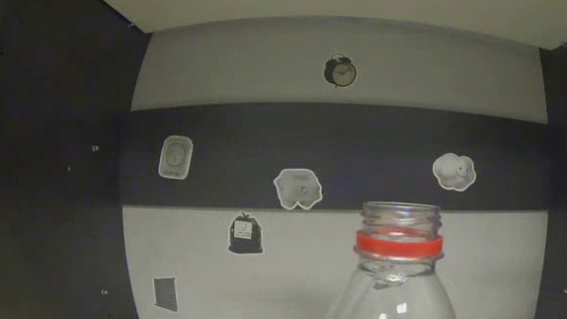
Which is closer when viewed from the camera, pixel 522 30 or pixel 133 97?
pixel 522 30

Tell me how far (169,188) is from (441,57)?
319 mm

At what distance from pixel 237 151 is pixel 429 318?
25.0 centimetres

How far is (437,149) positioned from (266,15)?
24.4cm

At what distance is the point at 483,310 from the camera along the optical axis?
0.259 metres

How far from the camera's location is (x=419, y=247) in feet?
0.309

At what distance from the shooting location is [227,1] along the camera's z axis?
291 mm

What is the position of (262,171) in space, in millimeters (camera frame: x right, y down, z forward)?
(-21, 12, 305)

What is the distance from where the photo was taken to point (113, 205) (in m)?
0.311

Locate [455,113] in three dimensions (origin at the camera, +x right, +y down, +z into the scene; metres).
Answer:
(0.167, -0.058, 0.279)

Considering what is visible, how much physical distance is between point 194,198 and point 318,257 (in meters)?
0.143

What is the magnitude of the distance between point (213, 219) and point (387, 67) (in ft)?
0.797

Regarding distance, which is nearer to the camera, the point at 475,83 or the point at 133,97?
the point at 475,83

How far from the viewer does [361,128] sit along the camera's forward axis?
0.960 feet

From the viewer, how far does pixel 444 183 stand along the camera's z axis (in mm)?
276

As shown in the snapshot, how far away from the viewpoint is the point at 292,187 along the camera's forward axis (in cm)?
30.0

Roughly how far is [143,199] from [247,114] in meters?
0.152

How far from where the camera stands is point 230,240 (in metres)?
0.307

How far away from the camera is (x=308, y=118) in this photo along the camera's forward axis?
301 millimetres

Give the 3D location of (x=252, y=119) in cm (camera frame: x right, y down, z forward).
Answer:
(-3.2, -4.4, 31.0)
